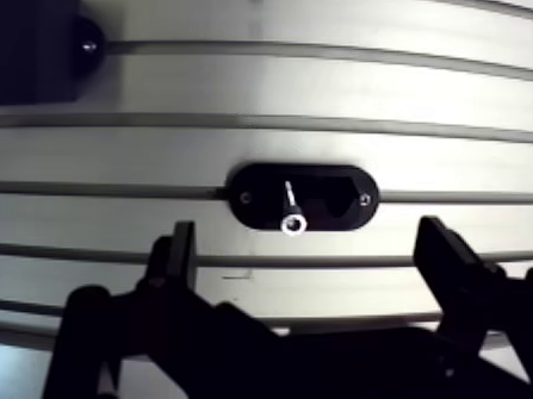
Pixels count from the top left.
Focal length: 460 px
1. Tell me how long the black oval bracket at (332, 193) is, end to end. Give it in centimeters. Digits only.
10.4
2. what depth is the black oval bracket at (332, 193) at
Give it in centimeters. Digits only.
29.6
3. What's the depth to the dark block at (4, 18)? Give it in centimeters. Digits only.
22.6
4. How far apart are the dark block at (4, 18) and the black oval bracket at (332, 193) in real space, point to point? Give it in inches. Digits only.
9.1
